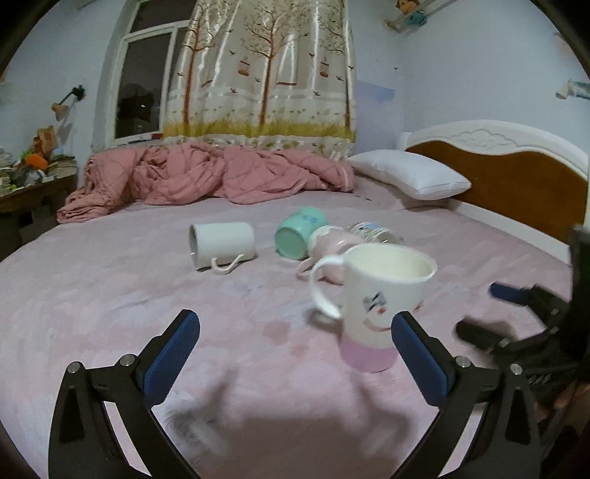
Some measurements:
Is pixel (437, 98) farther from the camera than pixel (374, 83), or is it the other way around? Answer in a sentence.
Answer:
As for pixel (437, 98) and pixel (374, 83), the farther away is pixel (374, 83).
Between pixel (413, 159) and pixel (332, 109), how far is it, in inches? Answer in a sentence.
Answer:
Pixel (332, 109) and pixel (413, 159) sit about 23 inches from each other.
What's the distance to pixel (444, 217) from the camera position, in inches? Answer in a sentence.
Answer:
From where the picture was taken, pixel (444, 217) is about 32 inches away.
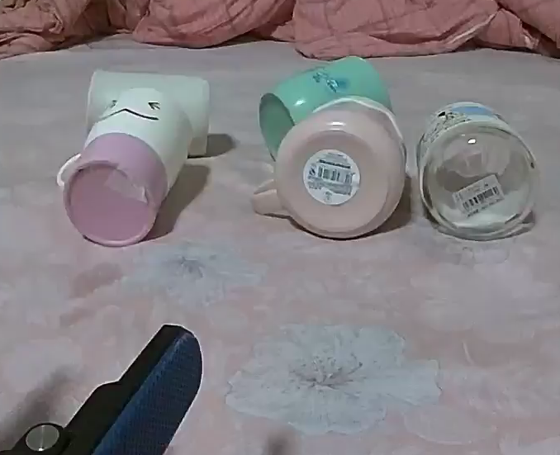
Is pixel (373, 351) farther from the camera than pixel (135, 308), or is it the other way around? Answer in a sentence.
Answer:
As for pixel (373, 351) and pixel (135, 308), the farther away is pixel (135, 308).
Between pixel (243, 264) and pixel (135, 308), how far is it, in inches? Answer in a sentence.
Answer:
Pixel (135, 308) and pixel (243, 264) sit about 3 inches from each other.
What's the distance to pixel (90, 94) from the camera position, in inches? Answer in a sentence.
Answer:
From where the picture was taken, pixel (90, 94) is about 16 inches away.
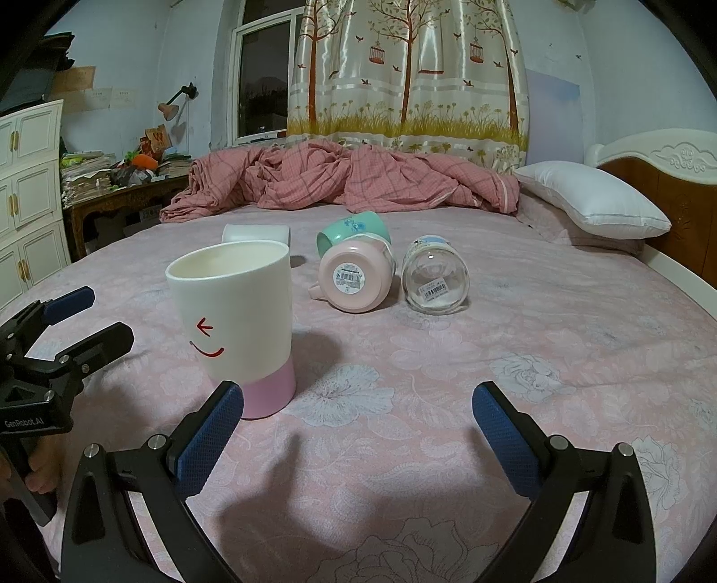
Is pixel (129, 280) farther from the camera than pixel (509, 501), or is it the other way around? Answer in a sentence.
Answer:
As for pixel (129, 280) and pixel (509, 501), the farther away is pixel (129, 280).
Between pixel (305, 125) and pixel (127, 349), how far is it, in inches? Answer in a sentence.
Answer:
Pixel (127, 349) and pixel (305, 125) sit about 55 inches from each other.
What's the distance to pixel (321, 161) from the camera position, in inches? Answer in a sentence.
Answer:
From where the picture was taken, pixel (321, 161) is about 40 inches away.
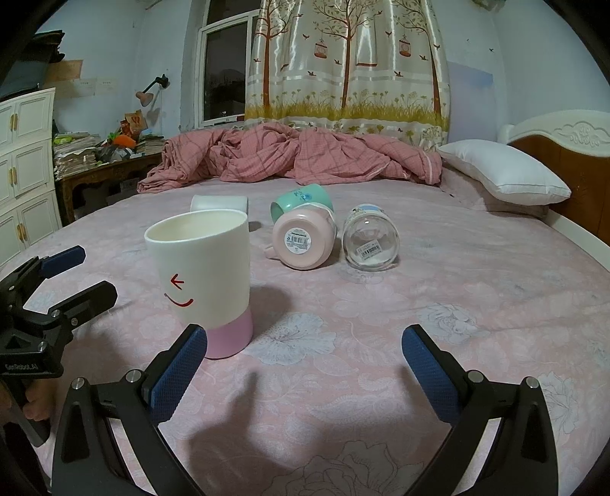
Is pixel (358, 297) farther from the camera than pixel (434, 251), or is it the other way around? Answer in a sentence.
Answer:
As for pixel (358, 297) and pixel (434, 251), the farther away is pixel (434, 251).
Between pixel (269, 126) and pixel (253, 291), how far is it, in inches? Answer in a sentence.
Answer:
Pixel (253, 291) and pixel (269, 126) sit about 42 inches from each other.
What's the distance to pixel (355, 445) from the camera position, in inches? Answer in a sentence.
Answer:
From where the picture was taken, pixel (355, 445) is about 4 inches away.
